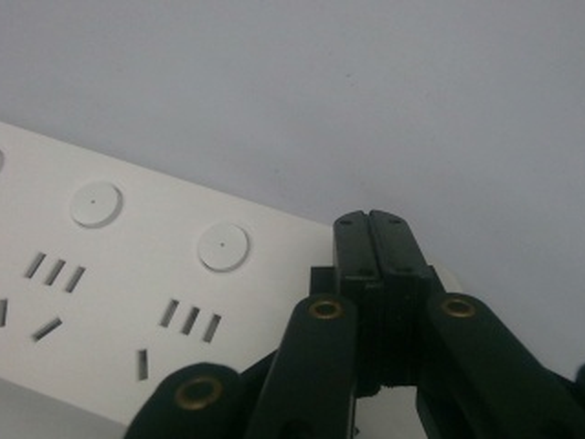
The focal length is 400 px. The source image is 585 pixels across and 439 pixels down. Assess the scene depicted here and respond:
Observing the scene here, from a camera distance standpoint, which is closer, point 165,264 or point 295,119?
point 165,264

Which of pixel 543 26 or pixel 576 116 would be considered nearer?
pixel 576 116

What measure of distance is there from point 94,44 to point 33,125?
0.158 feet

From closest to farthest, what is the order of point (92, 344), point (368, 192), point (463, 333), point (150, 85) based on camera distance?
point (463, 333) < point (92, 344) < point (368, 192) < point (150, 85)

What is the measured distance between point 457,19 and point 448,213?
10.8 centimetres

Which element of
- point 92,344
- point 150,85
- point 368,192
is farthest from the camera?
point 150,85

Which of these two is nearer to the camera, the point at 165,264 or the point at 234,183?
the point at 165,264

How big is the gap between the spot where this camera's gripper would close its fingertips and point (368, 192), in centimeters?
5.2

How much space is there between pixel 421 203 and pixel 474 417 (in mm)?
115

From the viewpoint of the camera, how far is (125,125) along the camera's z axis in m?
0.17

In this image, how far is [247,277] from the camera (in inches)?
4.43

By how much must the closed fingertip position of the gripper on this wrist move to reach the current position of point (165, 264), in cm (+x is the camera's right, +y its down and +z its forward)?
(-5.3, 0.6, 0.4)

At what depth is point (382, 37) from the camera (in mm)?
190

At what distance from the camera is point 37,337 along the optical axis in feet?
0.36

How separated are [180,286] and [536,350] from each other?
121mm

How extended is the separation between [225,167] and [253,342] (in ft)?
0.27

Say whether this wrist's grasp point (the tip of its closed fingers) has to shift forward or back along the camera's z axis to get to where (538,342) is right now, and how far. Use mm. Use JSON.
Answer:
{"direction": "forward", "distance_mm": 21}

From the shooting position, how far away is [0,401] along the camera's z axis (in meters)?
0.13

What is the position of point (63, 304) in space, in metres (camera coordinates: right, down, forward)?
(-0.062, 0.023, 0.112)

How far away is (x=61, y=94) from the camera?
0.593ft

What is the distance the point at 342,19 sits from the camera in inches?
7.68

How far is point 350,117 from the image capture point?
173 millimetres

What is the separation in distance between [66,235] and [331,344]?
0.10 m

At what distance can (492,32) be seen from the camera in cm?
19.0

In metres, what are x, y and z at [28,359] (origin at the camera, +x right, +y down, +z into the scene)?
(-0.067, 0.036, 0.106)

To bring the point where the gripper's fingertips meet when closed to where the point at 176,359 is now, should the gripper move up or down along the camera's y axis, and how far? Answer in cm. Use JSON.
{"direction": "down", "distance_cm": 3.0}

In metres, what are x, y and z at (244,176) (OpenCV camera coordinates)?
(-0.019, -0.017, 0.162)
